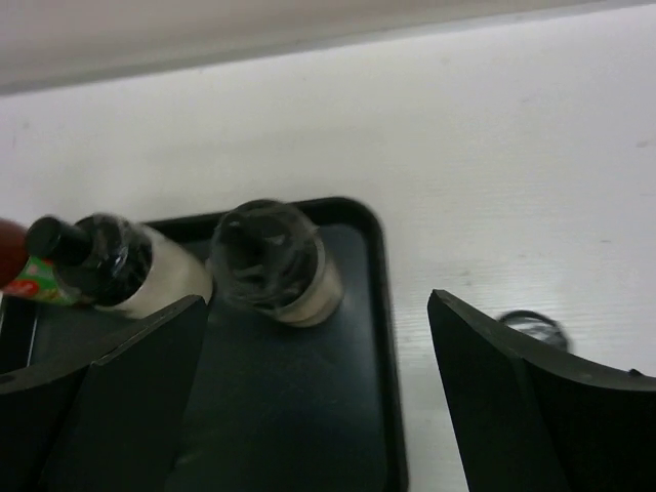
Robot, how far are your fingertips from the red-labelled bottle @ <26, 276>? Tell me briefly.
The red-labelled bottle @ <26, 276> is 26.3 centimetres away.
